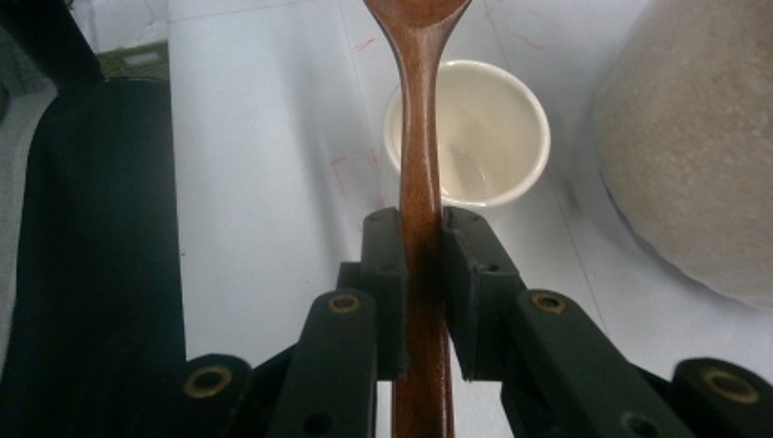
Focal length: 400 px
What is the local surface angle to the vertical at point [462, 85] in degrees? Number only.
5
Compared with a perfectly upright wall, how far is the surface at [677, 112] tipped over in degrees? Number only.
1
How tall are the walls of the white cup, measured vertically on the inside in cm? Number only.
6.3
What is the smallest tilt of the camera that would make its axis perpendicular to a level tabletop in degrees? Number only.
17
